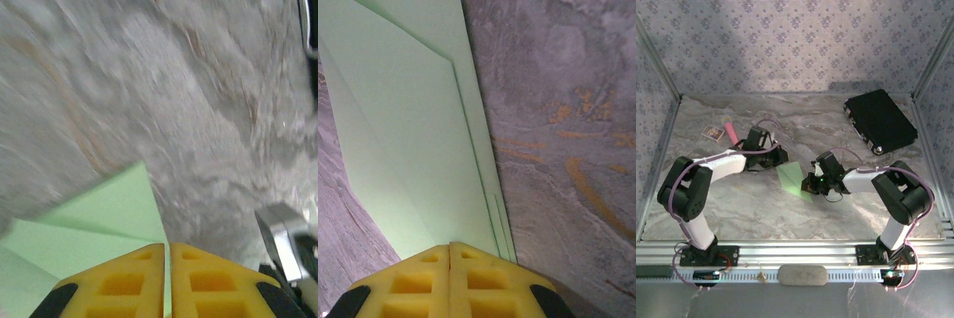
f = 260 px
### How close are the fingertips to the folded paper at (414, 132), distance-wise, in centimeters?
5cm.

